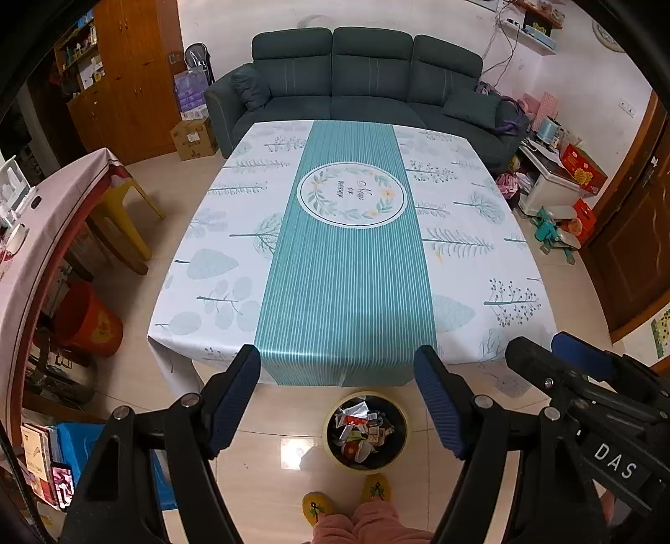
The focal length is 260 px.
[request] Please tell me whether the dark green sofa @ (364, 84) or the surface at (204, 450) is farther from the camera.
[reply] dark green sofa @ (364, 84)
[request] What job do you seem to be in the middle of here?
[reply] It isn't certain, but with the gripper open and empty in front of the table, it could be tidying up or handling the tablecloth.
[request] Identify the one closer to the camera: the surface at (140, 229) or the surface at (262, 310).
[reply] surface at (262, 310)
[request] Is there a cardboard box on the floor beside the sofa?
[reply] Yes, on its left side.
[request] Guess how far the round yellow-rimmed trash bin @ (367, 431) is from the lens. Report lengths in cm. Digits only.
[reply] 68.4
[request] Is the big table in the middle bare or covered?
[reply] It's covered with a white and teal patterned tablecloth.
